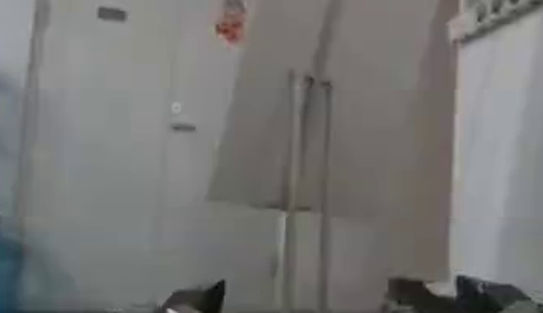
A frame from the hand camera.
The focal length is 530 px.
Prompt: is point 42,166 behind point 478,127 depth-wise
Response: Yep.

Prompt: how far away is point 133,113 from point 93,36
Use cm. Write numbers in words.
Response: Fifty-eight centimetres.

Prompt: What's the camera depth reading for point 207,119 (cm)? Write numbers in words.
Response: Three hundred eighty-four centimetres.

